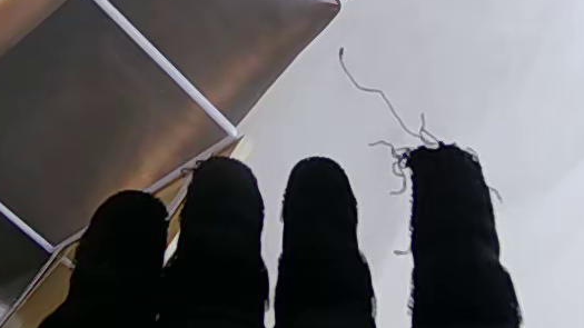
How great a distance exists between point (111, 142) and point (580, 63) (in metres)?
0.543

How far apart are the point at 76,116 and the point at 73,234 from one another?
0.310ft

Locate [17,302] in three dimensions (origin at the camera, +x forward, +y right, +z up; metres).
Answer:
(0.466, -0.205, -0.102)

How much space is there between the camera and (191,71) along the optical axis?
53.6 centimetres

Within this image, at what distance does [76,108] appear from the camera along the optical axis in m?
0.496

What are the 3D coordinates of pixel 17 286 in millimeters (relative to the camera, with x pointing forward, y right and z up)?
(466, -205, -90)

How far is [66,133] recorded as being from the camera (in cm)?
49.1

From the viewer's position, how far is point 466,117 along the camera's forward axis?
2.096 ft

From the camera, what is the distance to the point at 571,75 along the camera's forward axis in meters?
0.704

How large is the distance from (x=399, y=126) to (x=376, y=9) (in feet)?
0.407

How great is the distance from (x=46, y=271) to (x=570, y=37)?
2.024 feet

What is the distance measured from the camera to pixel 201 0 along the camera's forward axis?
1.802 feet

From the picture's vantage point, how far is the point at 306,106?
57.1cm

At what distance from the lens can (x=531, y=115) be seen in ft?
2.205

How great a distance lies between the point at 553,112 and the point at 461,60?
131 mm

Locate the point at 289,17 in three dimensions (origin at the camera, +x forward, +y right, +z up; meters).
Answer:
(0.579, -0.002, 0.144)

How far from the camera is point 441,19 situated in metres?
0.646

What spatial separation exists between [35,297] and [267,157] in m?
0.217
